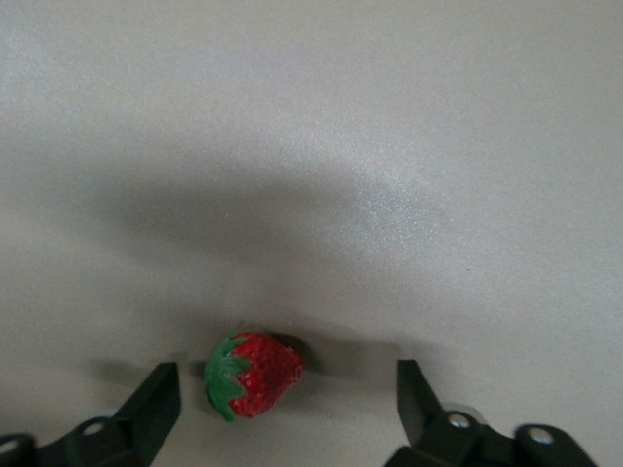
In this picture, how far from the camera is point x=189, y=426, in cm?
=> 15.7 cm
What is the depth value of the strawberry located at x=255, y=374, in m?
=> 0.135 m
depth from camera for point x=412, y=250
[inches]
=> 6.0 in
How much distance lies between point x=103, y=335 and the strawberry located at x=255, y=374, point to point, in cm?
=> 6.8 cm
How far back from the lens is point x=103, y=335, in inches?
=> 6.0 in
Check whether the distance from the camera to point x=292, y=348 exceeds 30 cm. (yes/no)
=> No
